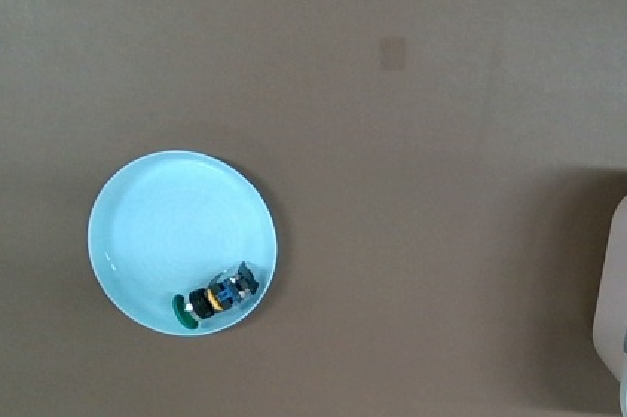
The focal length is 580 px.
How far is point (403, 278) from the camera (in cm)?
58.0
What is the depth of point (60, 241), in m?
0.58
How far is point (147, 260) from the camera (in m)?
0.58
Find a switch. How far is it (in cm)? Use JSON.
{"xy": [219, 299], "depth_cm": 55.8}
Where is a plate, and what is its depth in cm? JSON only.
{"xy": [165, 226], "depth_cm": 57.0}
